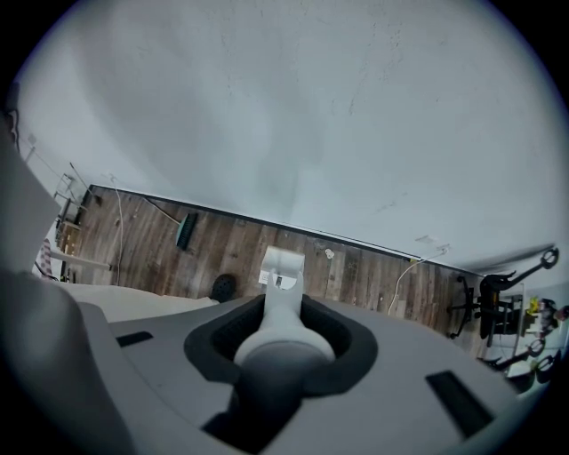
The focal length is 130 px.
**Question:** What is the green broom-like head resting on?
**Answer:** The floor, near the wall

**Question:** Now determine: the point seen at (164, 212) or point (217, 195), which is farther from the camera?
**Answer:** the point seen at (164, 212)

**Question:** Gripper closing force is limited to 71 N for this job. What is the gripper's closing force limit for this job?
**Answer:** 71 N

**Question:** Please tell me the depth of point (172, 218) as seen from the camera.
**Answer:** 867 mm

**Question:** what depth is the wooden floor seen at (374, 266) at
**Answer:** 795 mm

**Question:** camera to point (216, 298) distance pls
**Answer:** 687 mm

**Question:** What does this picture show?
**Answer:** A wide-angle view past a grey and white gripper device toward a wood-plank floor and a large pale wall, with a broom on the floor and cluttered items at both sides.

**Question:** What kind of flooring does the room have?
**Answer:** Brownish wood planks

